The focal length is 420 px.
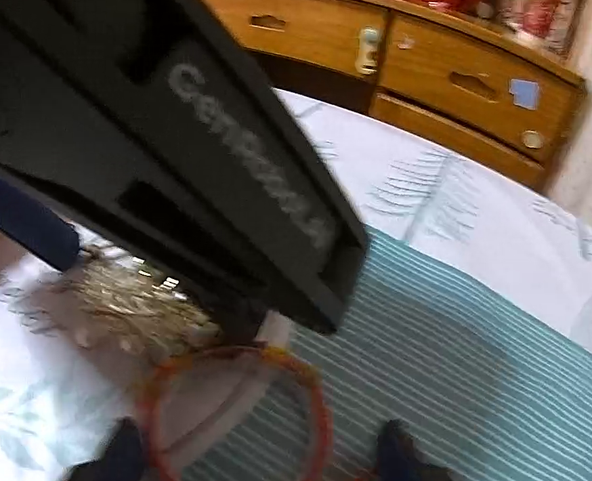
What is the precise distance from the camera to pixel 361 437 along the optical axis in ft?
0.408

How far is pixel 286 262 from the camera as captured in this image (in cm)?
6.3

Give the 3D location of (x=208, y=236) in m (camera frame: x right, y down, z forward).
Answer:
(-0.014, -0.001, 0.068)

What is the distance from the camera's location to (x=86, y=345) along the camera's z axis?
136 mm

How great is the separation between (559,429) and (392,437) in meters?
0.091

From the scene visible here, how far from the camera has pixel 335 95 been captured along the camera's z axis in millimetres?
803

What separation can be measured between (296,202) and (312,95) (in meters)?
0.829

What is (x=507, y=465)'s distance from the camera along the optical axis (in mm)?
121

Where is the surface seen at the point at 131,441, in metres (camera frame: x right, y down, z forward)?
(-0.046, 0.055, 0.099)

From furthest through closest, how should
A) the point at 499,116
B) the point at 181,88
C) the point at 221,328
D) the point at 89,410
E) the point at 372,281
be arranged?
the point at 499,116, the point at 372,281, the point at 221,328, the point at 89,410, the point at 181,88

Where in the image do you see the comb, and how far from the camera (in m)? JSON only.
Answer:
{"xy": [137, 303], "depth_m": 0.151}

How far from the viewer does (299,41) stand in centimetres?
76.8

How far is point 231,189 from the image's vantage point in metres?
0.054

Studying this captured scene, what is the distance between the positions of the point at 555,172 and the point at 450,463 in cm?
64.8

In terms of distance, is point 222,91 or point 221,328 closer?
point 222,91

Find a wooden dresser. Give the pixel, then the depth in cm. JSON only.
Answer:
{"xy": [454, 80], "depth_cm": 65.8}

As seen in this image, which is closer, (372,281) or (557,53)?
(372,281)

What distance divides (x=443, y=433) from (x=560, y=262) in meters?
0.157

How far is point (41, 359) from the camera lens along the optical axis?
12.8 centimetres

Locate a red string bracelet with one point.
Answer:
[241, 435]
